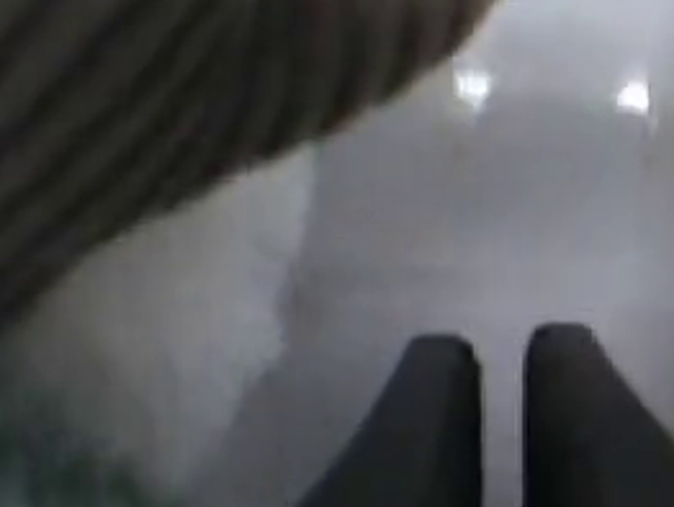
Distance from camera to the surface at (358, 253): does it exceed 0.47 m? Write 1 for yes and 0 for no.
0
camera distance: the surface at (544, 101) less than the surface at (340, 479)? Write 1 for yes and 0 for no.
0
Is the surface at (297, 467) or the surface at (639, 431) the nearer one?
The surface at (639, 431).
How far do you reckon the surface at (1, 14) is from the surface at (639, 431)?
0.12 m.
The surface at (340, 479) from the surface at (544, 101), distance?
0.11 m.
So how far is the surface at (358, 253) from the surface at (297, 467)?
0.04 m.
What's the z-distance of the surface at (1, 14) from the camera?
0.18 m.
